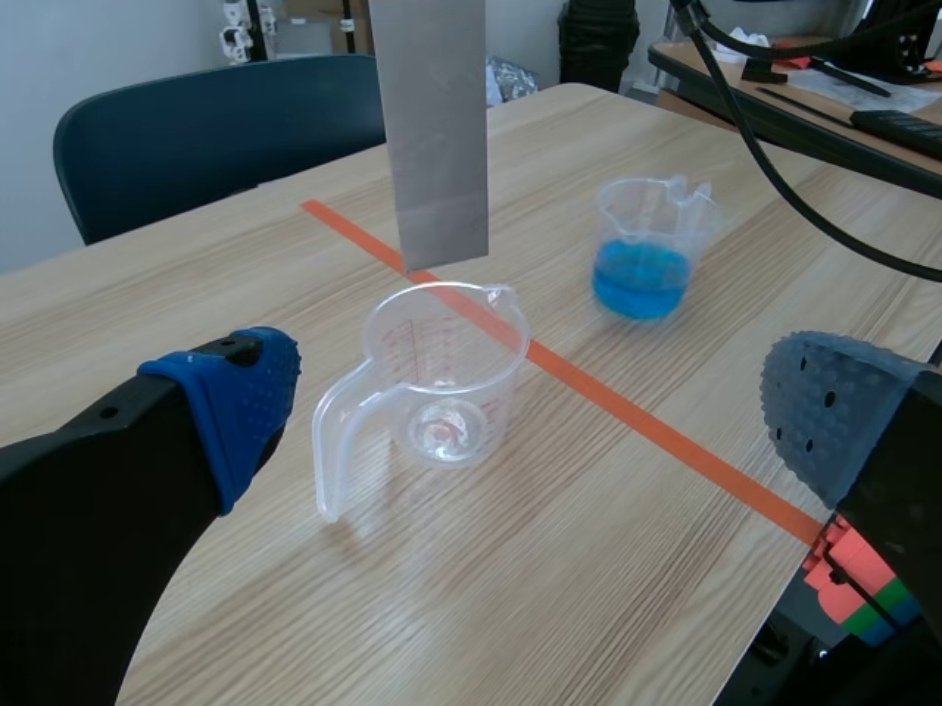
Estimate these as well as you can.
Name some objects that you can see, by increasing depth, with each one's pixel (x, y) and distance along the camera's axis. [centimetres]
orange tape strip: [745, 489]; 35.9 cm
clear plastic measuring cup: [442, 362]; 39.2 cm
clear plastic measuring cup: [654, 233]; 49.3 cm
dark blue chair: [142, 155]; 61.1 cm
black keyboard: [897, 127]; 72.5 cm

